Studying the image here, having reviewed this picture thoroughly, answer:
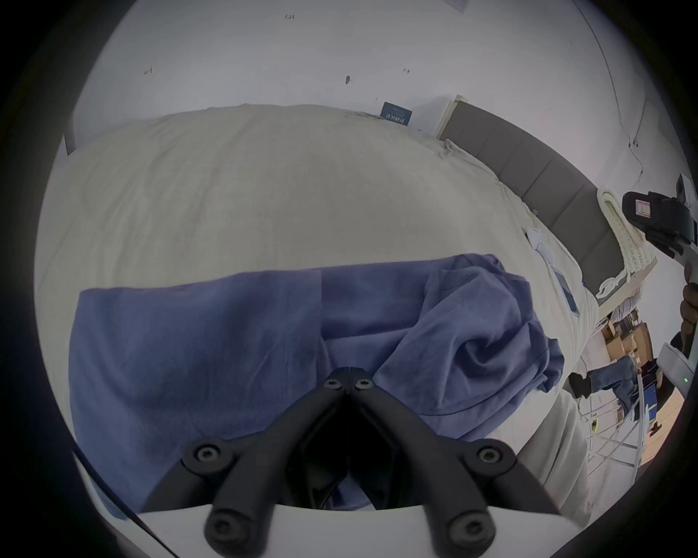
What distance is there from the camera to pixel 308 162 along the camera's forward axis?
28.5 cm

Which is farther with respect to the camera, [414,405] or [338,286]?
[338,286]

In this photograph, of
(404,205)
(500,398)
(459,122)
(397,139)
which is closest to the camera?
(500,398)

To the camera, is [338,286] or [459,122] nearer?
[338,286]

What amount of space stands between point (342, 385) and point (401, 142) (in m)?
0.683

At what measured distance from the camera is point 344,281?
0.535 ft

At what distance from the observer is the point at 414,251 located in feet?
0.754

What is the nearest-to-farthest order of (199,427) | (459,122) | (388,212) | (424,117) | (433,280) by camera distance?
(199,427) → (433,280) → (388,212) → (459,122) → (424,117)

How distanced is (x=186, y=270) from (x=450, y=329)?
20.7 cm

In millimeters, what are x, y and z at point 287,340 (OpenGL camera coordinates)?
(-38, -37, -118)

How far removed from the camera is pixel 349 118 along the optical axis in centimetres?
61.9

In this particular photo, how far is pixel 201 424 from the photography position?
80mm

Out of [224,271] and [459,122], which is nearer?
[224,271]

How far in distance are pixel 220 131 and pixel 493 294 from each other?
0.547 metres

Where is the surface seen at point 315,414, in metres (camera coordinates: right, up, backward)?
(-0.013, -0.051, -0.066)

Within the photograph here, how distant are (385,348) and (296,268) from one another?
0.096m

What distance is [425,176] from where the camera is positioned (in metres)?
0.398

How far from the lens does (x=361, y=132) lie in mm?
495

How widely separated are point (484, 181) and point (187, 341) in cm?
84.4

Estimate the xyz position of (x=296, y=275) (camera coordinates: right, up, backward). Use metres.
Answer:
(-0.037, 0.003, -0.140)

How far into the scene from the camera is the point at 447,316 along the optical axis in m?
0.138

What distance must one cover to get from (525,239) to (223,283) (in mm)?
616

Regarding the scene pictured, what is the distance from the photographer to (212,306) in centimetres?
11.2
